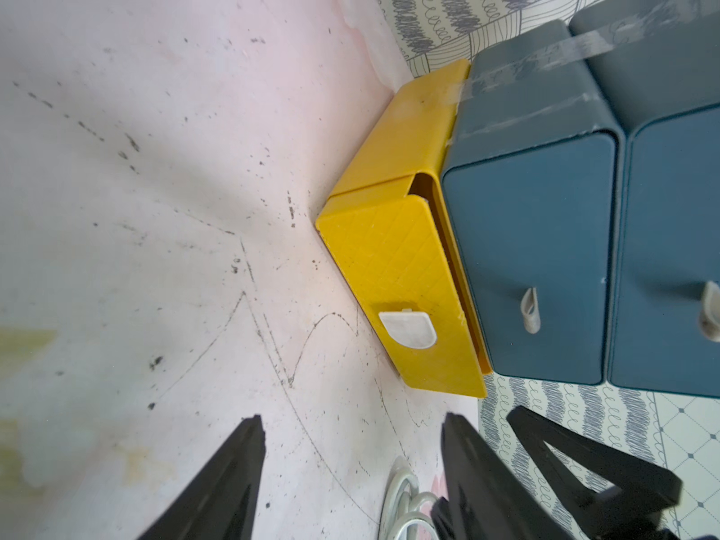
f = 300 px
Input: Judging by depth only, is the spot at (687, 419) nearer to the viewer than the spot at (373, 276)? Reply YES or NO.
Output: NO.
Input: Judging by depth only, is the spot at (286, 268) nearer to the viewer than the spot at (62, 340)? Reply YES or NO.
Output: NO.
Input: Judging by depth only, is the spot at (5, 461) nearer to the viewer than the spot at (672, 357)? Reply YES or NO.
Output: YES.
Input: i need the depth for the spot at (623, 62)
Answer in inches. Round it. Number only.
Output: 6
Input: What distance separates the spot at (623, 62) from the spot at (373, 276) (inches)? Round it. Number only.
Output: 6
